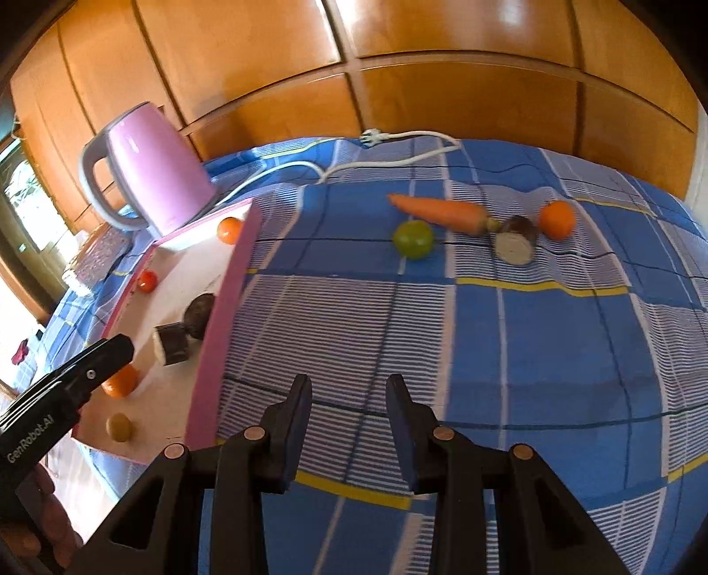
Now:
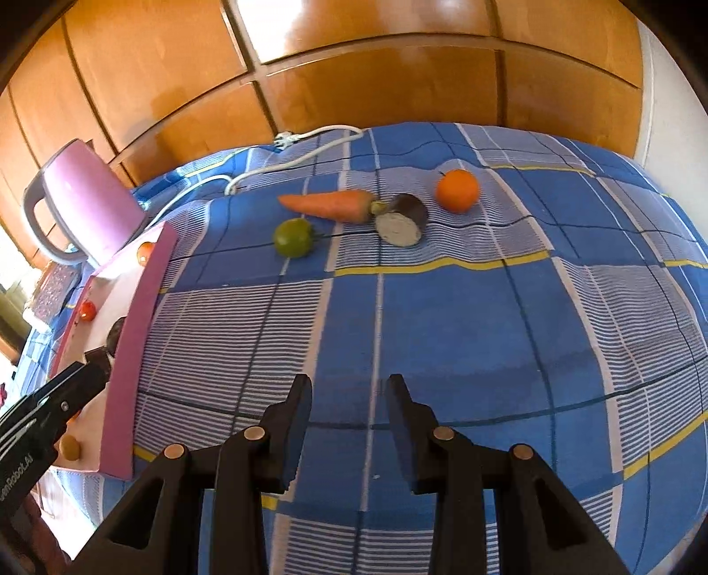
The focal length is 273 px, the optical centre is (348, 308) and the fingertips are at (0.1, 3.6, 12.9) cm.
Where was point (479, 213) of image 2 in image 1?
[571, 243]
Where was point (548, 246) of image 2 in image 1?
[627, 282]
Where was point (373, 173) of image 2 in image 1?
[476, 187]
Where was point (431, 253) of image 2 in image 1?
[539, 275]
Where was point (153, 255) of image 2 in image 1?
[243, 232]
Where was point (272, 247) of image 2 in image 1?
[385, 245]
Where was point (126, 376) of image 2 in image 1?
[217, 358]
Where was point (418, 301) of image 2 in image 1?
[533, 318]
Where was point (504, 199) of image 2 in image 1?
[590, 232]
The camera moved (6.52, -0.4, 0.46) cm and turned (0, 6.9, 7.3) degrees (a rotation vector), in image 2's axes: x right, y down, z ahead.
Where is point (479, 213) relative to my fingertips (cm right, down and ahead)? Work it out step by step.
Same point in image 1: (571, 243)
Lens distortion: too large to triangulate
Depth by eye: about 20.7 cm
Right of the camera: about 11.4 cm
Down from the camera: about -8.3 cm
Offset = (right, down, depth) - fingertips = (11.4, -8.3, 20.7) - (0.1, 3.6, 12.9) = (11.3, -11.9, 7.8) cm
Would closing now pinch that exact spot? no
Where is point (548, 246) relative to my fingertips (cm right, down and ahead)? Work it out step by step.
Same point in image 1: (627, 282)
Lens distortion: too large to triangulate
Depth by eye: about 16.2 cm
Right of the camera: about 15.2 cm
Down from the camera: about -4.8 cm
Offset = (right, down, depth) - fingertips = (15.2, -4.8, 16.2) - (0.1, 3.6, 12.9) = (15.1, -8.4, 3.3) cm
Would closing now pinch that exact spot? no
